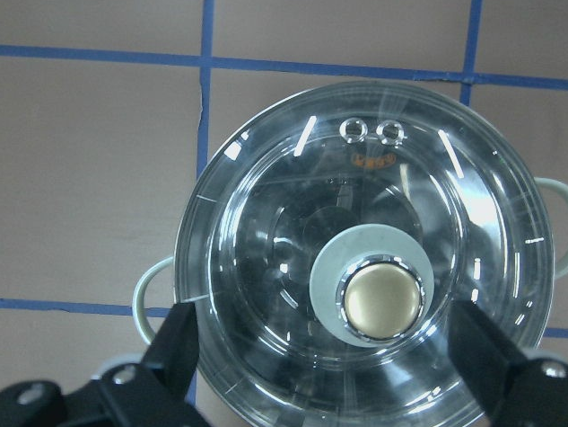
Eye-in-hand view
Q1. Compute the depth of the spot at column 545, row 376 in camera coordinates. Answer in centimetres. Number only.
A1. 9.5

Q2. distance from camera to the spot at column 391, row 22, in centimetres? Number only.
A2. 37.9

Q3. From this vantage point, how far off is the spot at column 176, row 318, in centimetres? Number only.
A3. 13.1

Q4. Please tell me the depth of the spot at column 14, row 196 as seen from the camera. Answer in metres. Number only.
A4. 0.400

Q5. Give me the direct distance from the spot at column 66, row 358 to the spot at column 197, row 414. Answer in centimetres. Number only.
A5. 40.5

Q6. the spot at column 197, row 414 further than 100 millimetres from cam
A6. Nope

